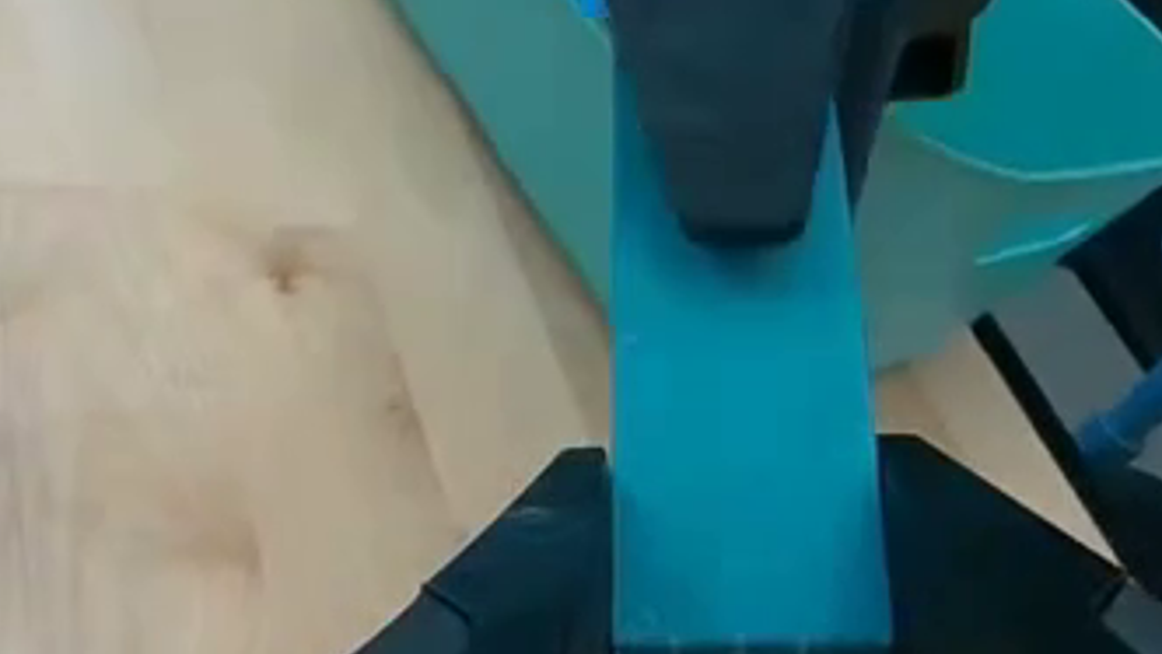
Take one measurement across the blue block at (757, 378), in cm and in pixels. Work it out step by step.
Actual span ≈ 2.3 cm
Edges: (615, 384), (871, 375)
Apparent span = sqrt((871 - 615)^2 + (384 - 375)^2) = 256 px
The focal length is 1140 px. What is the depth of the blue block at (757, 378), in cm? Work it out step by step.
Depth = focal length * actual span / apparent span = 1140 * 2.3 / 256 = 10.2 cm
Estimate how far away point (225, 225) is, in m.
0.303
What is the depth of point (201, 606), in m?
0.235
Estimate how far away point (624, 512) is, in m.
0.098
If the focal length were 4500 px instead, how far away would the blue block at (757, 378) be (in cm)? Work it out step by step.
Depth = focal length * actual span / apparent span = 4500 * 2.3 / 256 = 40.4 cm
